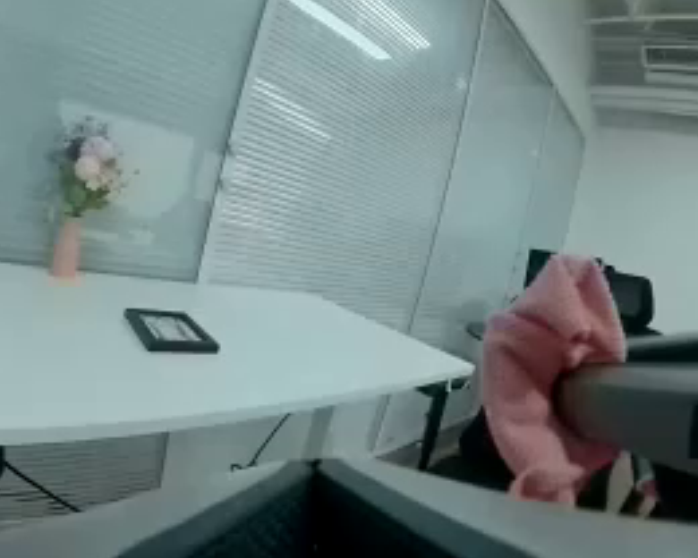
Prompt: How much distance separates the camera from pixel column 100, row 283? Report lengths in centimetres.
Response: 75.2 cm from the camera.

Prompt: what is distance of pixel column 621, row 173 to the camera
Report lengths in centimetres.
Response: The depth is 321.8 cm.

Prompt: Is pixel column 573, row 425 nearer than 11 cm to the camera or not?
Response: No

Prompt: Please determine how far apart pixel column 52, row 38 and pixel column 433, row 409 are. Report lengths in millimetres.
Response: ~1325 mm

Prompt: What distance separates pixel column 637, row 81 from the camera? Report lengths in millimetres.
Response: The depth is 3018 mm.

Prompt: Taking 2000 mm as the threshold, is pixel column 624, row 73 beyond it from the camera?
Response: Yes

